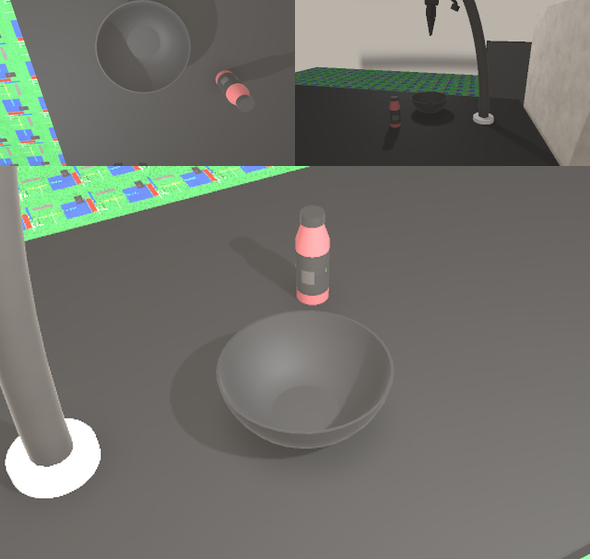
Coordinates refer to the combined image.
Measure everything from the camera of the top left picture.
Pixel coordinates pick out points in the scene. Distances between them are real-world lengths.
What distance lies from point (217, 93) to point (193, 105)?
2.53 inches

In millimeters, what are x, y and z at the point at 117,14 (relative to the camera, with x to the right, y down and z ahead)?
(-57, -129, 404)

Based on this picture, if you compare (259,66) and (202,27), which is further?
(259,66)

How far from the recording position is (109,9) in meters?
0.44

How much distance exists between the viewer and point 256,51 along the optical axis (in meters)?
0.47

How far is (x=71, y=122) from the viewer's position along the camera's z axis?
21.88 inches

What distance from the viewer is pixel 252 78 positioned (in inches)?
19.71

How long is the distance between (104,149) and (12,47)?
3.594 feet

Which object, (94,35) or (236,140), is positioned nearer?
(94,35)

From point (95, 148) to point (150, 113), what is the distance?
0.19 metres

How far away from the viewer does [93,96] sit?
523 millimetres

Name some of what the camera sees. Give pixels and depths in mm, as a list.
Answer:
- bowl (142, 46): 468 mm
- bottle (235, 90): 409 mm

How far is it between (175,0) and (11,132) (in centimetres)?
166.1

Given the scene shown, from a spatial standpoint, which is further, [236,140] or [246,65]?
[236,140]

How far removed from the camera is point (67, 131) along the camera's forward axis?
567 mm

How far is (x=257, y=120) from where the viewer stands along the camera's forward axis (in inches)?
21.61

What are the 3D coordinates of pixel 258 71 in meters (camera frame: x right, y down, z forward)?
(0.258, -0.027, 0.493)

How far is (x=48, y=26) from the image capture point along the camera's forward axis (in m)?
0.46
